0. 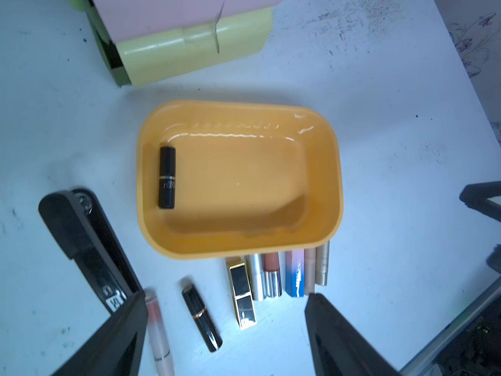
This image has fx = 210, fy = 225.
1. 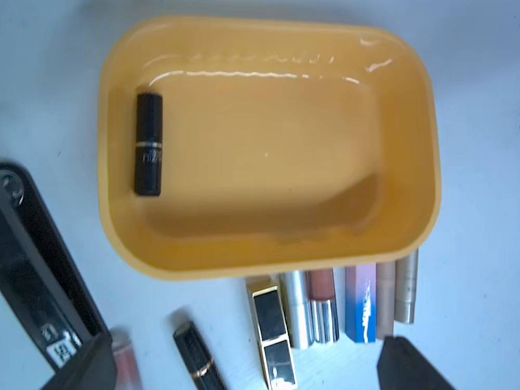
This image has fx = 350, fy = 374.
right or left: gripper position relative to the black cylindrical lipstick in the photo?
right
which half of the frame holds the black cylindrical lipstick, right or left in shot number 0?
left
